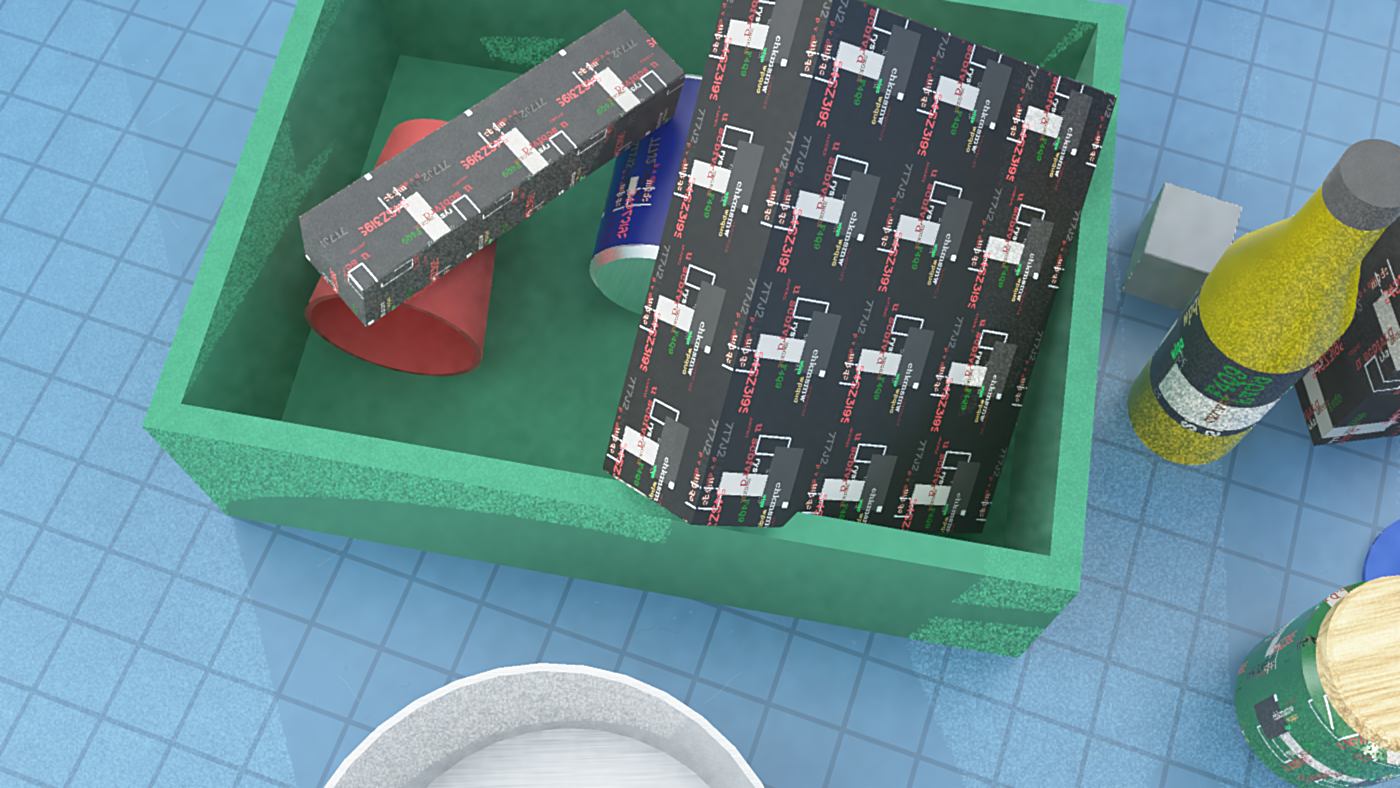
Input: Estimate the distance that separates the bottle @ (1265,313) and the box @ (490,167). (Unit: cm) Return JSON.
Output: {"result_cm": 34}
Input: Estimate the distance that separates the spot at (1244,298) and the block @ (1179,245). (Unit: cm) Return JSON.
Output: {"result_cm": 14}
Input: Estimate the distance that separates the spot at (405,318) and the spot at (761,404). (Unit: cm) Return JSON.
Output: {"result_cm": 26}
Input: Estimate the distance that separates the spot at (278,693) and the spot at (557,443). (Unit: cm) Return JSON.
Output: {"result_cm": 18}
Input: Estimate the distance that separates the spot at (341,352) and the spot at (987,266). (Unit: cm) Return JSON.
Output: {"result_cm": 34}
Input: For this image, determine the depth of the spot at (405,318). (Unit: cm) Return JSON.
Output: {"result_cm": 75}
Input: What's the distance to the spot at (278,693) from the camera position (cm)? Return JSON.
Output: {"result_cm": 68}
